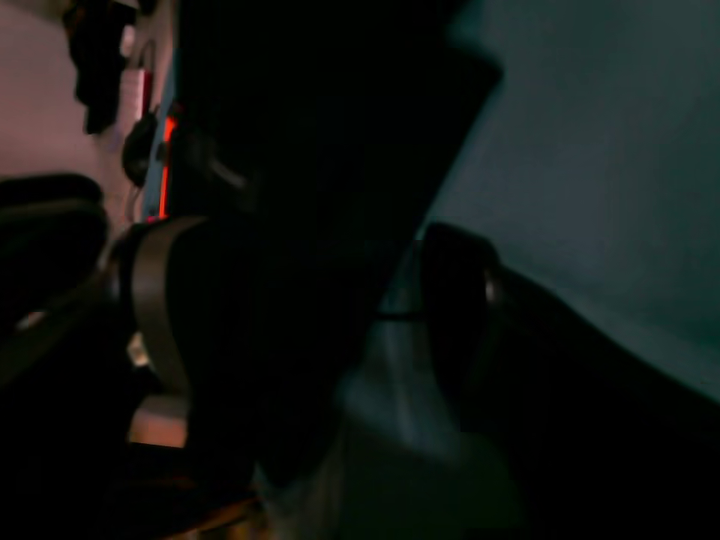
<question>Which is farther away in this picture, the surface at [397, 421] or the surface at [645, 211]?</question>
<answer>the surface at [397, 421]</answer>
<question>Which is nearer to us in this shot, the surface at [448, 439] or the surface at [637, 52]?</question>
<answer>the surface at [637, 52]</answer>
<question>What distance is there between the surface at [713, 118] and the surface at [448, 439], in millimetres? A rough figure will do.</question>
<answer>98 mm</answer>
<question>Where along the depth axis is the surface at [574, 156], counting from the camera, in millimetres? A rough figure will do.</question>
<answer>105 mm</answer>
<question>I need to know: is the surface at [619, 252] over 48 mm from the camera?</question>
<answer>yep</answer>
